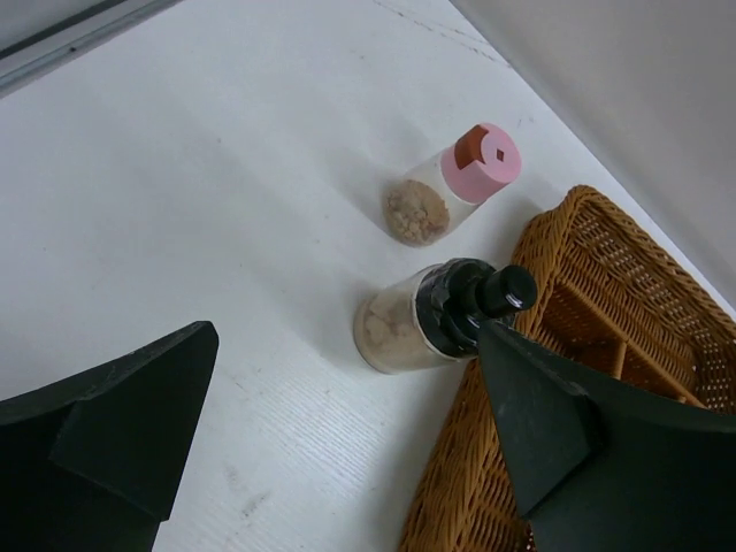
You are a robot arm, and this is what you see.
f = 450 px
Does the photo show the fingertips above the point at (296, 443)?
Yes

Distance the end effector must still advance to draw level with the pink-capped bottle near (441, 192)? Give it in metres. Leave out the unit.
0.178

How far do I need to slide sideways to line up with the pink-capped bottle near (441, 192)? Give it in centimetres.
right 6.5

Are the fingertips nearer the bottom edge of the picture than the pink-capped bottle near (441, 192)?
Yes

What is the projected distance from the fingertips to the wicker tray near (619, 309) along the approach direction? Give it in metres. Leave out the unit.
0.197

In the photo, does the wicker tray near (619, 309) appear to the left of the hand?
No

